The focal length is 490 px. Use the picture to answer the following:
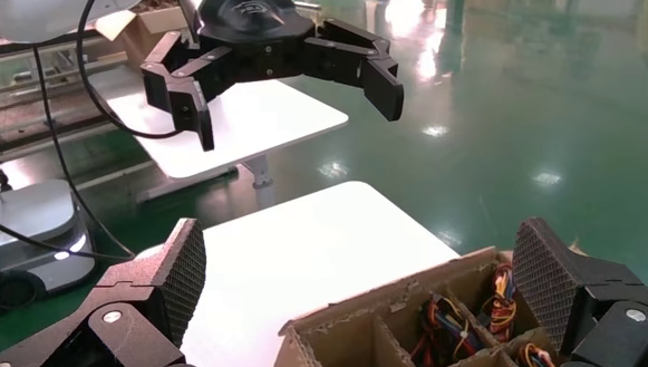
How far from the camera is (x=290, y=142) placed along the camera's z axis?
1.443m

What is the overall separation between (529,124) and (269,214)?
2.322 metres

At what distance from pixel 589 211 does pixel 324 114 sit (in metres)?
1.385

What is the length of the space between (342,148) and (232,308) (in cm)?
201.5

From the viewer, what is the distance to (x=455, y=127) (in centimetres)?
296.8

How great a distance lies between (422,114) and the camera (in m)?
3.138

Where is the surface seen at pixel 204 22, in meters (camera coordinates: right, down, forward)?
(-0.081, -0.109, 0.337)

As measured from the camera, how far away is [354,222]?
3.521 feet

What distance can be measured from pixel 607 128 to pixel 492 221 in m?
1.227

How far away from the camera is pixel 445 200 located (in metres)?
2.316

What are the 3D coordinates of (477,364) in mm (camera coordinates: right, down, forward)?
(142, 167, 440)

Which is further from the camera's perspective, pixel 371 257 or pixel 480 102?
pixel 480 102

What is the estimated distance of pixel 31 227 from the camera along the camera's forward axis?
1714 millimetres

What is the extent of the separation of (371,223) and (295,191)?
4.629 ft

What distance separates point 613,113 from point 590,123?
9.17 inches

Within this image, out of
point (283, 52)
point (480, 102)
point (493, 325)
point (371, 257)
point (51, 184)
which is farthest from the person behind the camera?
point (480, 102)

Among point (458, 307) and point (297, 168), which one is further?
point (297, 168)

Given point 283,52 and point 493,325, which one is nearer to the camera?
point 283,52

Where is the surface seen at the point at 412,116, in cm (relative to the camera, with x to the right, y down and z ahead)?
(56.2, -42.4, 312.7)

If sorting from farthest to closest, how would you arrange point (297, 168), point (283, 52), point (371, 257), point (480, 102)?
point (480, 102) > point (297, 168) > point (371, 257) > point (283, 52)

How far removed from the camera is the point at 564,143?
8.941 ft

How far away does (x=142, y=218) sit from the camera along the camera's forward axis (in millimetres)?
2181

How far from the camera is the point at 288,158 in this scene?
275.7 cm
